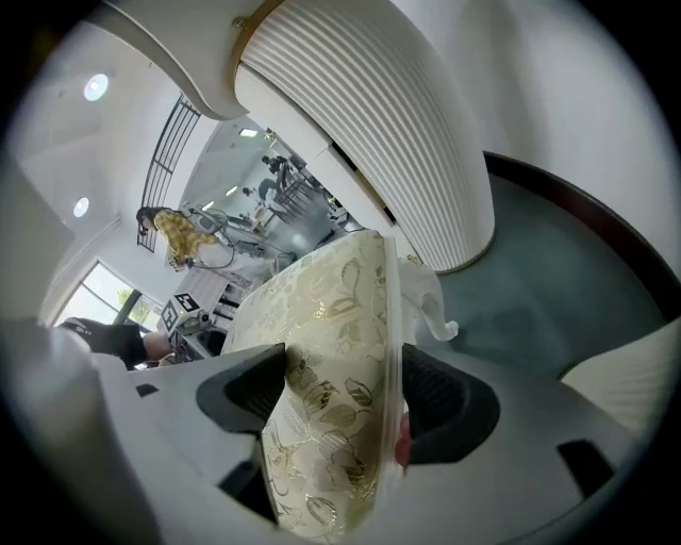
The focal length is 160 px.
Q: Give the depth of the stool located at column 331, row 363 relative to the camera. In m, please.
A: Approx. 0.079 m
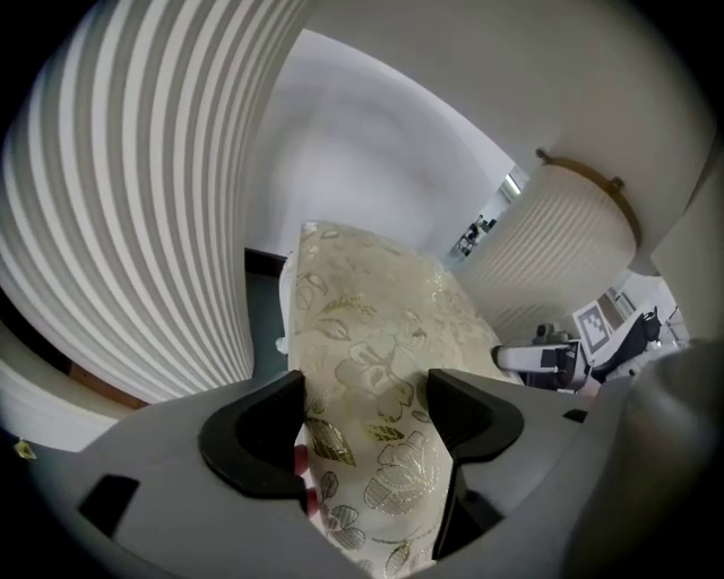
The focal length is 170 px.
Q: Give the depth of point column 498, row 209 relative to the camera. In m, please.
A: Approx. 4.282 m
